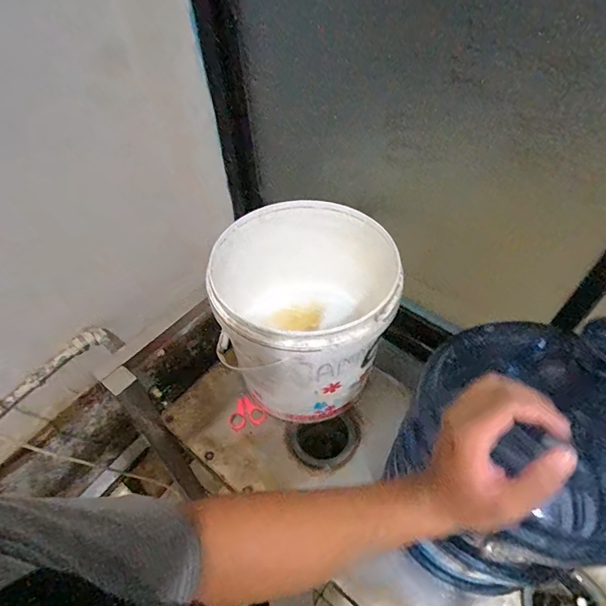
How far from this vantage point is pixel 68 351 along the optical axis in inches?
39.39

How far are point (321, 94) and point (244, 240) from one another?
1.239 ft

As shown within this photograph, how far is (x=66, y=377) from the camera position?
1032 mm

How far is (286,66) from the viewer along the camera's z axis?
0.738 m

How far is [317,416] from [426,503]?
0.448 meters

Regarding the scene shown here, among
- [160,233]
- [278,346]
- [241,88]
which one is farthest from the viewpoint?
[160,233]

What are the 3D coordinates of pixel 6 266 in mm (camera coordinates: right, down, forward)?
(-527, -66, 747)

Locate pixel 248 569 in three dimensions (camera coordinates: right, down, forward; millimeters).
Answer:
(-49, 237, 373)

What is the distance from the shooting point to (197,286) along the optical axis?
45.60 inches

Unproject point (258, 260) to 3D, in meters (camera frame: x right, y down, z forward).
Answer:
(-0.083, -0.081, 0.790)

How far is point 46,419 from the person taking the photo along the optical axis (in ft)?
3.414

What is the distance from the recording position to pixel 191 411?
2.697ft

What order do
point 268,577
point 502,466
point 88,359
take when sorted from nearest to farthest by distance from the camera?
point 502,466 → point 268,577 → point 88,359

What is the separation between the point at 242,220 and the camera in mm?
729

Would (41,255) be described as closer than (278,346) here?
No

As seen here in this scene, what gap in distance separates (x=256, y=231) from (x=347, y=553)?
20.78 inches

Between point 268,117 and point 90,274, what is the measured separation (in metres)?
0.507

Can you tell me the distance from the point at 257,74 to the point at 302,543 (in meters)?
0.715

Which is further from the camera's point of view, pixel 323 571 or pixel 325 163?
pixel 325 163

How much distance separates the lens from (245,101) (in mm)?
771

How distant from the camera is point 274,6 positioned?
23.94 inches

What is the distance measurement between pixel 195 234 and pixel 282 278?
303 mm

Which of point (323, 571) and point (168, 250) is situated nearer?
point (323, 571)
